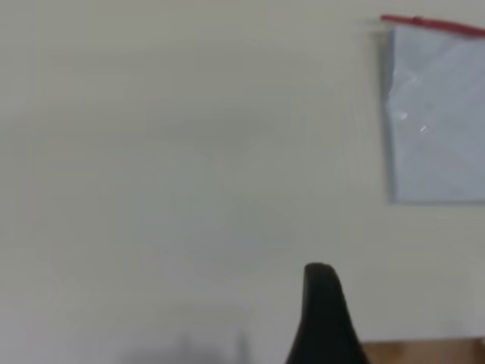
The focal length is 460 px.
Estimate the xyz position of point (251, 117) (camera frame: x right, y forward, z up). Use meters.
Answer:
(0.004, 0.520, 0.079)

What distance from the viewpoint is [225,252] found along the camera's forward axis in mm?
470

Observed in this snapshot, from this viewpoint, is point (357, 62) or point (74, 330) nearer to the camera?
point (74, 330)

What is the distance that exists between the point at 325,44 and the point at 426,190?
0.684ft

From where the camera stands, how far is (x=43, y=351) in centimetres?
42.8

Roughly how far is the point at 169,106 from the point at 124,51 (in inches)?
3.41

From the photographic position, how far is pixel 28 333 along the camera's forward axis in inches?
16.98

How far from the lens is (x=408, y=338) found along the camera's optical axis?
45.8 cm

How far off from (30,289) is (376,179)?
0.369 m

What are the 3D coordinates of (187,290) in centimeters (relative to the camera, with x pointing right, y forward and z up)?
(-5.9, 45.5, -10.1)

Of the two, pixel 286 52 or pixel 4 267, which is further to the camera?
pixel 286 52

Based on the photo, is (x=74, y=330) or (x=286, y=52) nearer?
(x=74, y=330)

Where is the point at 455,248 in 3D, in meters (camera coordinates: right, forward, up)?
(0.218, 0.491, -0.064)

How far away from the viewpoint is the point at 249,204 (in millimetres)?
488

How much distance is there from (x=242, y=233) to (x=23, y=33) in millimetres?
340

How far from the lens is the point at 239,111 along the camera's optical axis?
521 millimetres

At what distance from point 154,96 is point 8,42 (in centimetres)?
17.8

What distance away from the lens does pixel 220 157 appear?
50.2 cm

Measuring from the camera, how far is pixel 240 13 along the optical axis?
0.564 m

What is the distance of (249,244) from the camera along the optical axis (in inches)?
18.67

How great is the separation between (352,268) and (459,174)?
0.164 metres
